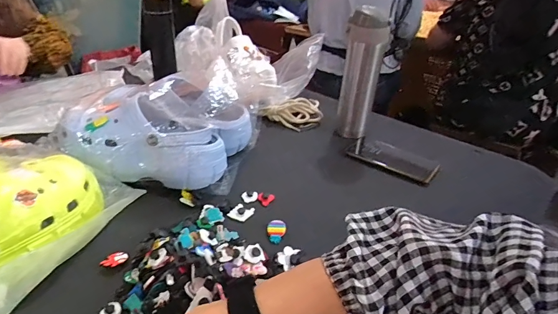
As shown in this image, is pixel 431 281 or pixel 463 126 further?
pixel 463 126

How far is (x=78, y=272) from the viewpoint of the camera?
0.428m

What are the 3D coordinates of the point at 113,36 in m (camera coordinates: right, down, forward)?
(-0.647, -0.465, 1.409)

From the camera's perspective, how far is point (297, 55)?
2.663 feet

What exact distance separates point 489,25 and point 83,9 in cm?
139.8

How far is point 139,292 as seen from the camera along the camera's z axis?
0.368m

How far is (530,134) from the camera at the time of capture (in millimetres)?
1516

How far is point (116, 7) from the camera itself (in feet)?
4.515

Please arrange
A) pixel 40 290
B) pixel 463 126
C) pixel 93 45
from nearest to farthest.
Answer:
1. pixel 40 290
2. pixel 93 45
3. pixel 463 126

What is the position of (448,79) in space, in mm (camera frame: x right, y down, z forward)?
(680, -307, 1535)

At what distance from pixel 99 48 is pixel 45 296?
1.226 metres

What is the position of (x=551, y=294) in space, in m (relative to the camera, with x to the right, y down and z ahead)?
(0.159, 0.081, 0.217)

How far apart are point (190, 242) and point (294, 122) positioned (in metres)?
0.397

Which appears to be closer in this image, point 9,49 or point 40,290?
point 40,290

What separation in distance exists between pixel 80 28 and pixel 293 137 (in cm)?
107.8

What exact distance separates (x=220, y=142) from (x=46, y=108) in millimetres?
392

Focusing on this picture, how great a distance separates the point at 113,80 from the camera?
2.736 ft

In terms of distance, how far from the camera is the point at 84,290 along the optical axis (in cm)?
42.7

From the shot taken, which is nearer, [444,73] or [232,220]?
[232,220]

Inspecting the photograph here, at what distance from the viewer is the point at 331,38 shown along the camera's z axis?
142.2 cm

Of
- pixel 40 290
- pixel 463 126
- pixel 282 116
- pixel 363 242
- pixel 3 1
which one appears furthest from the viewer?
pixel 463 126

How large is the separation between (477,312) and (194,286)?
0.245 m

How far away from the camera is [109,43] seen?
55.42 inches
